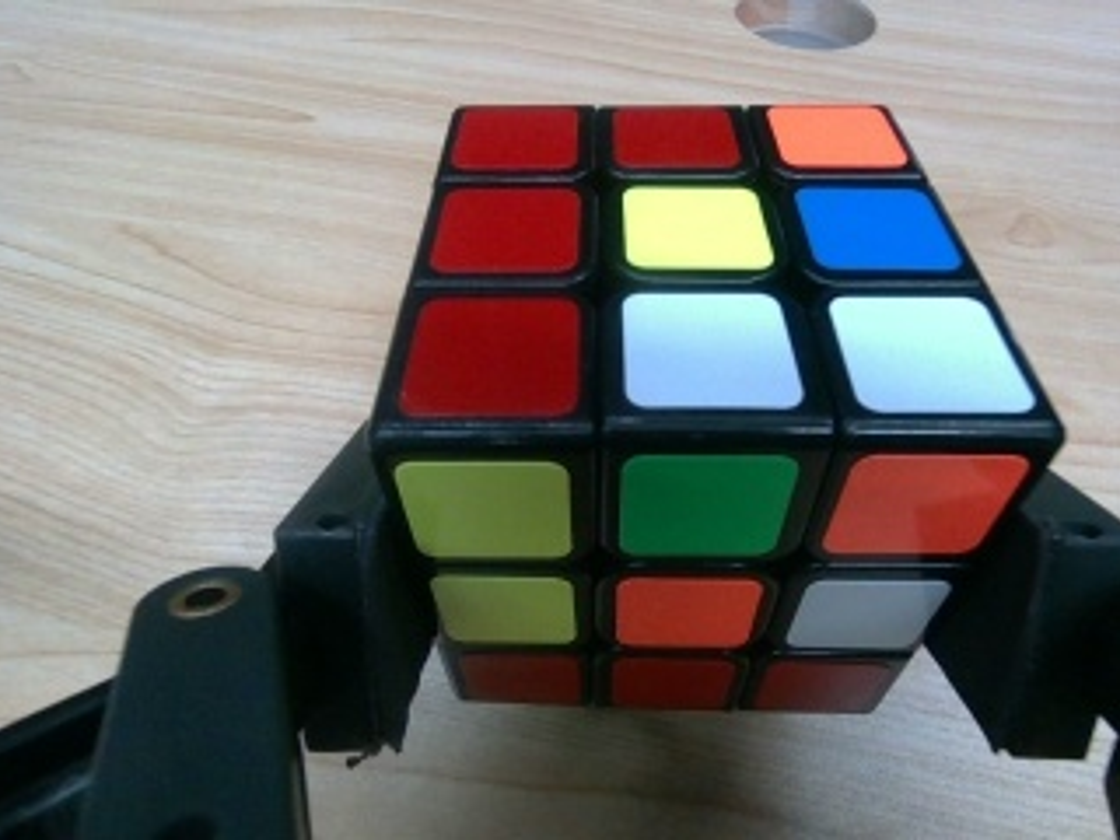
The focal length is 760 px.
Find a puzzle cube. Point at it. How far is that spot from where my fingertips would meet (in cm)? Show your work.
Where the fingertips would meet: pixel (650, 463), depth ≈ 11.2 cm
Puzzle cube: pixel (691, 400), depth ≈ 5.7 cm
Ahead = object depth − fingertip depth = 5.7 − 11.2 = -5.5 cm
Right of the fingertips ≈ -0.1 cm
Down from the fingertips ≈ -0.8 cm
Straight-line distance = √(ahead² + right² + down²) = √((-5.5)² + (-0.1)² + (-0.8)²) = 5.6 cm
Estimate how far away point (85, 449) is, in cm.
15.0
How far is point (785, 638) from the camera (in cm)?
8.2
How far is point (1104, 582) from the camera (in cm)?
6.3
